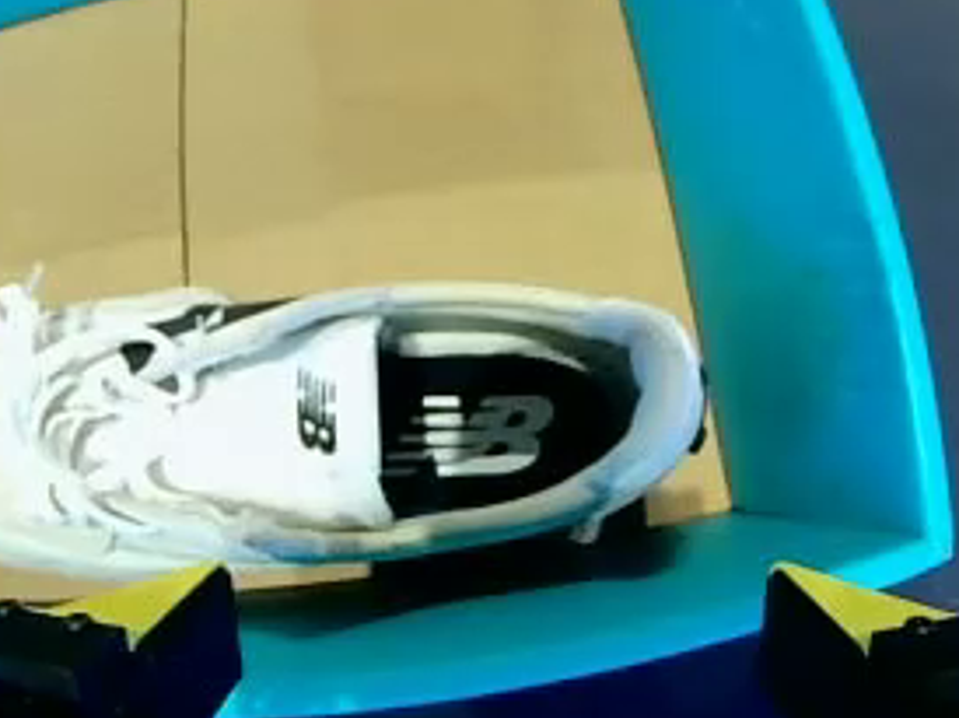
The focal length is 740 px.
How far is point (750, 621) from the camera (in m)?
0.149
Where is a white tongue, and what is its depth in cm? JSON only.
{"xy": [278, 436], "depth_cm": 18.1}
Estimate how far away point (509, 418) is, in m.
0.246
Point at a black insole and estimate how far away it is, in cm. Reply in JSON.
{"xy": [477, 429], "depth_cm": 24.4}
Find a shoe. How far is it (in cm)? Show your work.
Position in the image: (369, 425)
Edge pixels: (302, 299), (302, 562)
Apparent size = 562 - 299 = 263 px
True size ≈ 6.8 cm
Distance = focal length · true size / apparent size = 740 · 6.8 / 263 = 19.1 cm
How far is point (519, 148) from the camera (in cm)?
31.2
